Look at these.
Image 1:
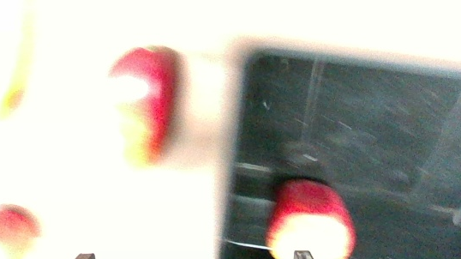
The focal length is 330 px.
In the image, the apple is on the left.
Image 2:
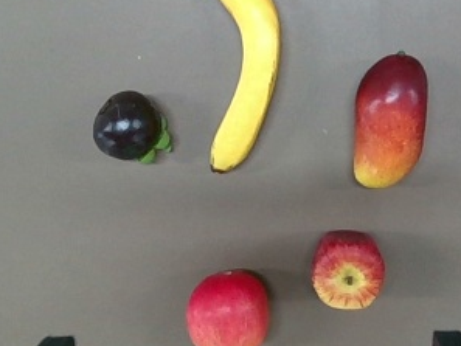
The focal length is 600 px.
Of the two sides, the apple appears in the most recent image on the right.
